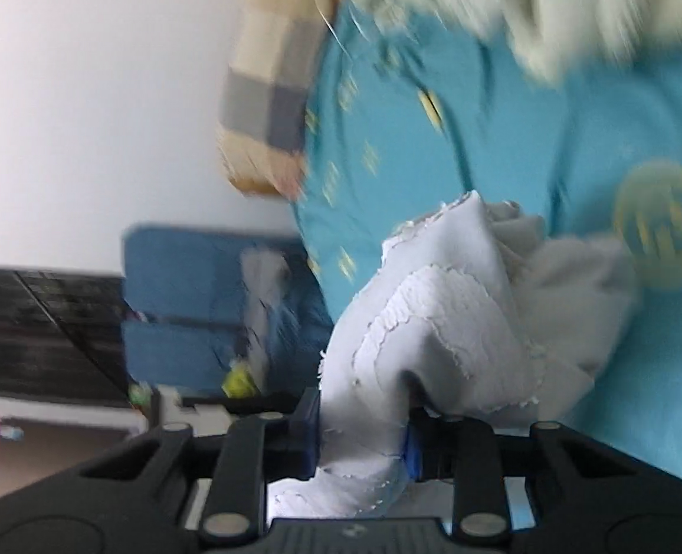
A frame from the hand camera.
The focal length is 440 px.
What is the true 3D distance from the spot at [307, 9] to the spot at [245, 290] (metres)? 0.96 m
Which is nearer to us in this shot, the blue chair or the spot at [474, 384]? the spot at [474, 384]
Depth of the spot at [59, 461] from the viewer (metres)? 1.71 m
